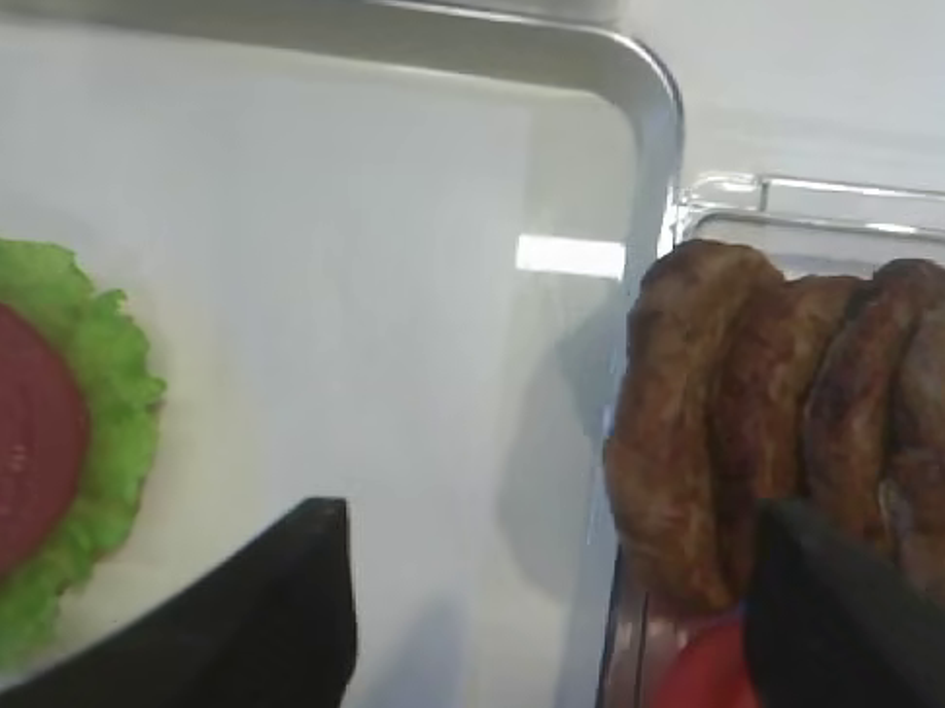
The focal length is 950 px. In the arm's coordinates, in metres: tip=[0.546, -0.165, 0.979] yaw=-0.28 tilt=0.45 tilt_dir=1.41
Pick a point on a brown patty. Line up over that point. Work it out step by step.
Brown patty: at (788, 321)
Going straight down, the gripper lands at: (581, 500)
Offset right in the image ≈ 0.049 m
Offset up in the image ≈ 0.044 m
Image right, in the arm's axes = (cos(yaw), sin(yaw)) = (cos(-0.28), sin(-0.28)) = (0.961, -0.276)
Image up, in the arm's axes = (-sin(yaw), cos(yaw)) = (0.276, 0.961)
Move = offset right × image right + offset up × image up = 0.049 × (0.961, -0.276) + 0.044 × (0.276, 0.961) = (0.059, 0.029) m
Goal = tip + move = (0.546, -0.165) + (0.059, 0.029) = (0.605, -0.136) m
Length of the move = √(0.059² + 0.029²) = 0.066 m
Lined up to begin with (within 0.02 m)? 0.066 ≥ 0.02, so no
